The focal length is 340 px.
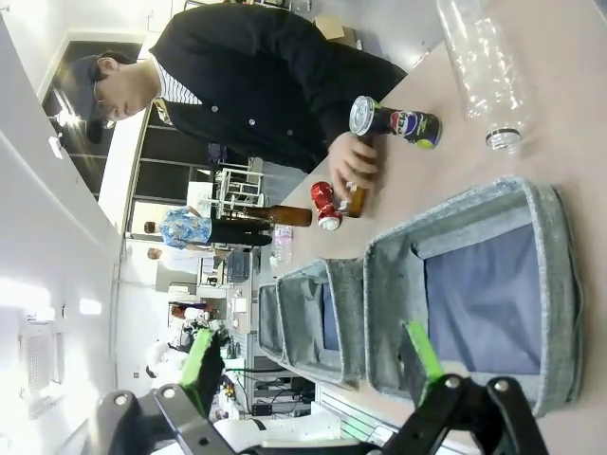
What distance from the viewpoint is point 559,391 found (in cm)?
21.4

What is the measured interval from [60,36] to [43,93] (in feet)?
2.83

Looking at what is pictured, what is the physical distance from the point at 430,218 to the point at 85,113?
0.75 meters

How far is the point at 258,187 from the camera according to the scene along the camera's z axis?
18.456 feet

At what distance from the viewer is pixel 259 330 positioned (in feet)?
3.65

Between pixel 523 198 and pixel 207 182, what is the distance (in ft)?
18.31

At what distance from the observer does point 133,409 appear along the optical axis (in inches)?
3.36

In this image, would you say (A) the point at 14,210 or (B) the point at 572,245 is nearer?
(B) the point at 572,245

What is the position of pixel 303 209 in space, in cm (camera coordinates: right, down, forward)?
(-0.3, -7.5, 96.9)

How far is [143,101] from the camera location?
2.409 ft

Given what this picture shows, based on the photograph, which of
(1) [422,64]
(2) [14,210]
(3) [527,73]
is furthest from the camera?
(2) [14,210]

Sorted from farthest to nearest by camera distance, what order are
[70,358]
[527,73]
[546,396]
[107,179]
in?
[107,179] > [70,358] > [527,73] > [546,396]

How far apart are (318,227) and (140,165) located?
5.38 meters

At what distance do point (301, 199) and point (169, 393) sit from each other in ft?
3.25

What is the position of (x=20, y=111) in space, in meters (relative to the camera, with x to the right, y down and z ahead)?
(-2.123, -0.927, 1.788)

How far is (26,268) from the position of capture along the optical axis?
2139mm

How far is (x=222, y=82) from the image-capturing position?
72.4 centimetres

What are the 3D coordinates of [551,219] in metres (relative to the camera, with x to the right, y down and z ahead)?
(0.208, -0.013, 0.234)

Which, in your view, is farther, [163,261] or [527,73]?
[163,261]

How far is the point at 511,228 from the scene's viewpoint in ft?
1.09

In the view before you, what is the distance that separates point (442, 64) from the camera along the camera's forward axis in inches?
18.14

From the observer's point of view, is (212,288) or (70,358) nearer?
(70,358)

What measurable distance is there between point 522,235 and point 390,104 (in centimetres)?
39.2
